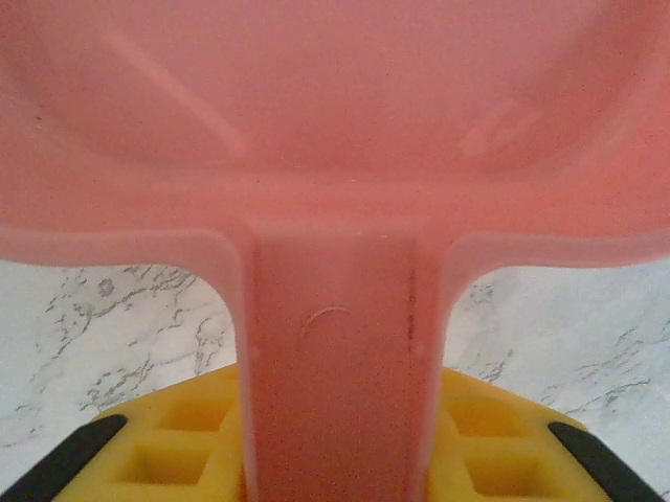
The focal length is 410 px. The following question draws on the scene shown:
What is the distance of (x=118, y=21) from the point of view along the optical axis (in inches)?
2.98

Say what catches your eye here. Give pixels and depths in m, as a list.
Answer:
- pink dustpan (335, 137): 0.080 m

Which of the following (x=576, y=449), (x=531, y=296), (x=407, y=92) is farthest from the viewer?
(x=531, y=296)

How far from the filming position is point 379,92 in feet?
0.26

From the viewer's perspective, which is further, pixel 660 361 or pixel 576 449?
pixel 660 361

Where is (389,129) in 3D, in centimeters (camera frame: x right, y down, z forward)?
(1.1, -2.4, 8.1)

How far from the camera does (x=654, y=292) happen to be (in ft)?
0.37

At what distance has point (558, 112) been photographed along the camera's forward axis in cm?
7.7

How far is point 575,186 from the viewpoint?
6.6cm

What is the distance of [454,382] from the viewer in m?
0.08

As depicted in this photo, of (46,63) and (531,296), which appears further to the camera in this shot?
(531,296)

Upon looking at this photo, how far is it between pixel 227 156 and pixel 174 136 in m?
0.01

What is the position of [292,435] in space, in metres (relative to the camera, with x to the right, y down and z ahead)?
(-0.006, 0.026, 0.056)

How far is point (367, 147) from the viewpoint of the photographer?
3.18 inches

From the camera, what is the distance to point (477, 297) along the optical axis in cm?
11.2

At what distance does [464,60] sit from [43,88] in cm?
7.9

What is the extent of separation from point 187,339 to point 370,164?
0.07 m

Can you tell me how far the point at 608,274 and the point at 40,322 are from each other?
0.515ft
